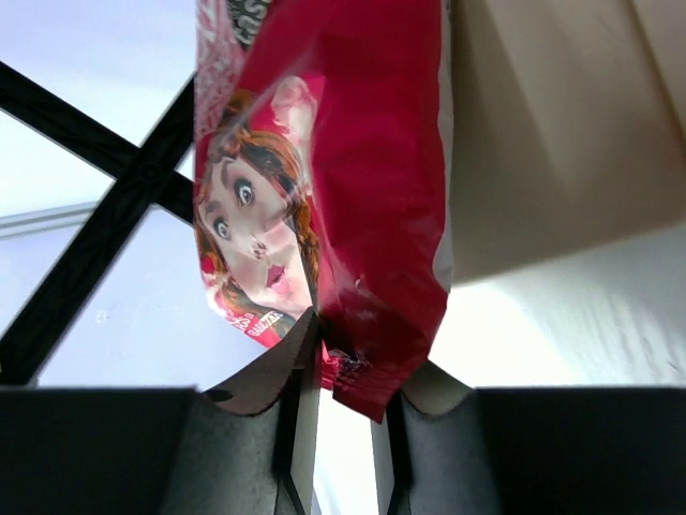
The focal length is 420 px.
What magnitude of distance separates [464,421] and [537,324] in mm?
117

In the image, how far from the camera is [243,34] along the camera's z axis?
0.495 feet

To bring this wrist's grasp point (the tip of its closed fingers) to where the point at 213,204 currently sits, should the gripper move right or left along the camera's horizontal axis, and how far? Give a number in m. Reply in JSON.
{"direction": "left", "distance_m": 0.051}

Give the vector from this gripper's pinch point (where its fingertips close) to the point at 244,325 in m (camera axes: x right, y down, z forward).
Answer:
(-0.045, 0.010, 0.043)

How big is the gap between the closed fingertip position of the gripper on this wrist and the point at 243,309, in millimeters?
54

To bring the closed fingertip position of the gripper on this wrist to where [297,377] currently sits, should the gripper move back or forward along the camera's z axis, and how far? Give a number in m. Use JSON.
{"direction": "back", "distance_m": 0.055}

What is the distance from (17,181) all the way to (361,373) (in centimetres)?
72.9

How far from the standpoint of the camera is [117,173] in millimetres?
271

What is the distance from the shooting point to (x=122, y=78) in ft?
1.543

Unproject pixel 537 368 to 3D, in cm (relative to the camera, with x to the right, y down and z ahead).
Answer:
(6.8, 3.8, 15.0)

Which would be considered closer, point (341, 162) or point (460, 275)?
point (341, 162)

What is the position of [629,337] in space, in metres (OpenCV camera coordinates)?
(0.078, 0.021, 0.114)

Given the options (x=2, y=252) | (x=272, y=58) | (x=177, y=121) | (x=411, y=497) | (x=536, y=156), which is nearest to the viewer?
(x=411, y=497)

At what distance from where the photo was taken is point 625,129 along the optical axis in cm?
7.7

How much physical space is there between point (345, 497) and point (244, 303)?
424 mm

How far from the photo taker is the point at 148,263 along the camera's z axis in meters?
0.793

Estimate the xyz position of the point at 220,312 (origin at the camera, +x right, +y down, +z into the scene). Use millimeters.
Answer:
(-60, 24, 197)

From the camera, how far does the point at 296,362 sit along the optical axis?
96 millimetres

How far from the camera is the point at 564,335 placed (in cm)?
13.5

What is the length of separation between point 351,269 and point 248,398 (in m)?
0.032

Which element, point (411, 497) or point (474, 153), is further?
point (474, 153)

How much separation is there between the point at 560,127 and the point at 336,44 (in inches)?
2.01

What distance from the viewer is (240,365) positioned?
80.8cm

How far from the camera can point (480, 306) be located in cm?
17.2

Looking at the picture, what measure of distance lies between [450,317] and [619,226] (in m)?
0.117

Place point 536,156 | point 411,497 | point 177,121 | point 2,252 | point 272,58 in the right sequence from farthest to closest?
point 2,252 → point 177,121 → point 272,58 → point 536,156 → point 411,497

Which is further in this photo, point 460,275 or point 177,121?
point 177,121
